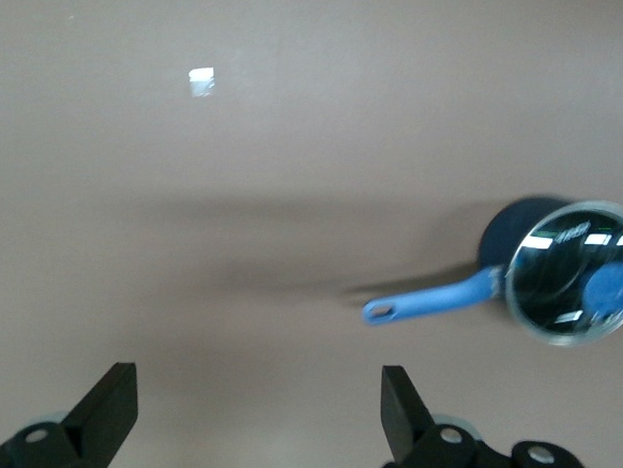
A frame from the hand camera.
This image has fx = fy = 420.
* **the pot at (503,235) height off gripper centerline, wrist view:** 0.3 in up
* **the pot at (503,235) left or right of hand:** right
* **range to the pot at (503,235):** 19.9 in
